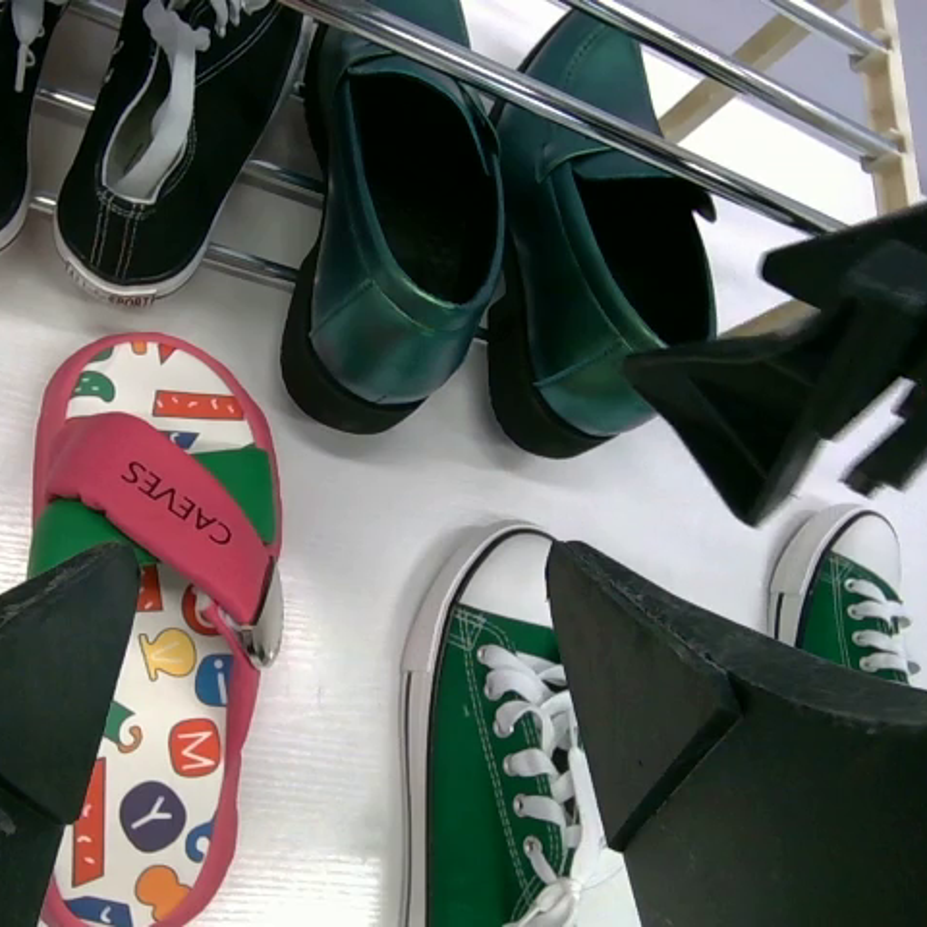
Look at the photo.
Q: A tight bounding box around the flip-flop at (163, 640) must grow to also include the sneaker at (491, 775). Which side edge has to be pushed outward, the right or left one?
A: Right
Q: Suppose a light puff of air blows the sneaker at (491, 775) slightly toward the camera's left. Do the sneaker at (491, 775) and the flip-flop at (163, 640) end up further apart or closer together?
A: Closer together
